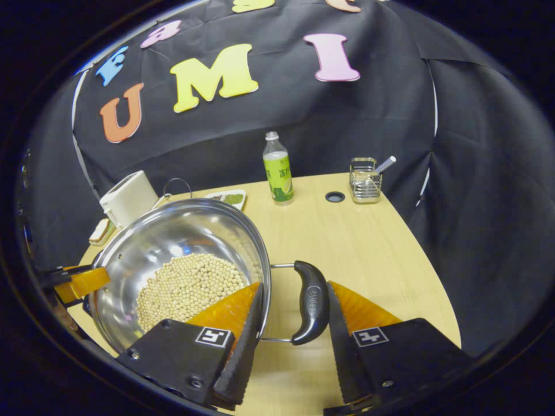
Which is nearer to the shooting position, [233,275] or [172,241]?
[233,275]

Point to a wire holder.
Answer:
[365,182]

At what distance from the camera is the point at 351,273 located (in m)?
0.29

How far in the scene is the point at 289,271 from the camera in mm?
319

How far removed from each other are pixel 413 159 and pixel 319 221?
624 mm

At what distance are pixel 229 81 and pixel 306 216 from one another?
0.64m

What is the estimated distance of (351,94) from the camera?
530mm

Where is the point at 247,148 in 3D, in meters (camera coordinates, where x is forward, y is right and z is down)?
(0.695, -0.120, -0.265)

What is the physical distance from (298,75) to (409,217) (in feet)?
3.15

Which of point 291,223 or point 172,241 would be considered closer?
point 172,241

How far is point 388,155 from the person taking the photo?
25.92 inches

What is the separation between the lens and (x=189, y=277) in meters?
0.21

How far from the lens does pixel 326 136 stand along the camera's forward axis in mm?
652

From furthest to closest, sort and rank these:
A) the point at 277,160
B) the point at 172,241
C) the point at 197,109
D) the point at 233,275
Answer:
the point at 197,109, the point at 277,160, the point at 172,241, the point at 233,275

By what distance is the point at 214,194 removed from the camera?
0.60m

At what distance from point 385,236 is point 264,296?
0.33m

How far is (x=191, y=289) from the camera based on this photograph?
198mm

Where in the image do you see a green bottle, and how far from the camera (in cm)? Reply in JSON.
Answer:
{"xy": [277, 170], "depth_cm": 44.5}

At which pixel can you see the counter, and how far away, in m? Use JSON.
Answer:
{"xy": [359, 242], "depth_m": 0.345}

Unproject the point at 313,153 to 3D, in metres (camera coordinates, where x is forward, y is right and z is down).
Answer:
(0.699, 0.138, -0.245)
